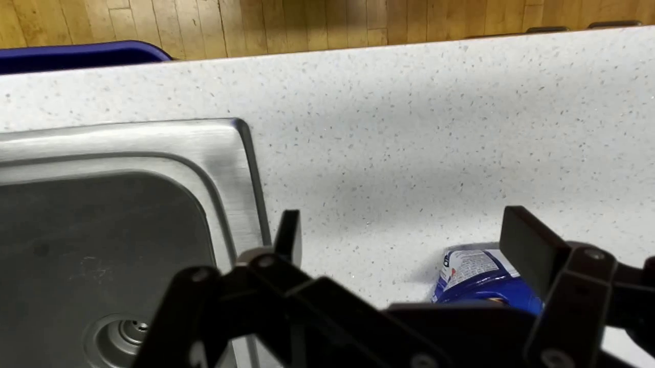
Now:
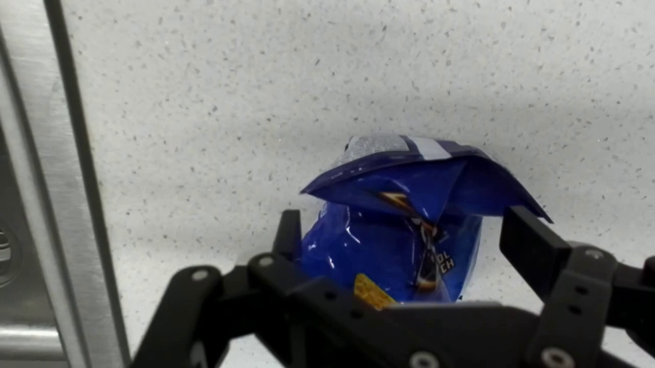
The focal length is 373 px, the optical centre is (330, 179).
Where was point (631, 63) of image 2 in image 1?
[621, 176]
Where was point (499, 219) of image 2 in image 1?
hidden
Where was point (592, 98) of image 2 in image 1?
[601, 200]
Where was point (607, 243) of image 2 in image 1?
hidden
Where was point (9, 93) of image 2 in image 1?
[230, 260]
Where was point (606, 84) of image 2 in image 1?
[608, 190]
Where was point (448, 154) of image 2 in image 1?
hidden
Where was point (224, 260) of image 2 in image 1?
hidden
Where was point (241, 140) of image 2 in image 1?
[374, 263]
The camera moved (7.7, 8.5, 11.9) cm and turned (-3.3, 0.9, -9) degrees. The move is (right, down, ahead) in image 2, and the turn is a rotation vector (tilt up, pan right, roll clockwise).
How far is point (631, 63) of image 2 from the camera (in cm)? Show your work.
Match in image 1: (621, 176)
Lens distortion: small
Corrected for the turn = (621, 176) rotated by (3.3, -0.9, 9) degrees = (610, 199)
Parallax in y = 199 - 63 = 136 px
Pixels from centre = 199 - 179 = 20 px
Depth = (focal length · move down - pixels from centre · move ahead) / parallax = (373 · 8.5 - 20 · 11.9) / 136 = (3170.5 - 238) / 136 = 2932.5 / 136 = 21.6 cm
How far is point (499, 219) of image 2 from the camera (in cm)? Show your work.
Match in image 1: hidden, so can't triangulate
Depth by eye ≈ 25.7 cm
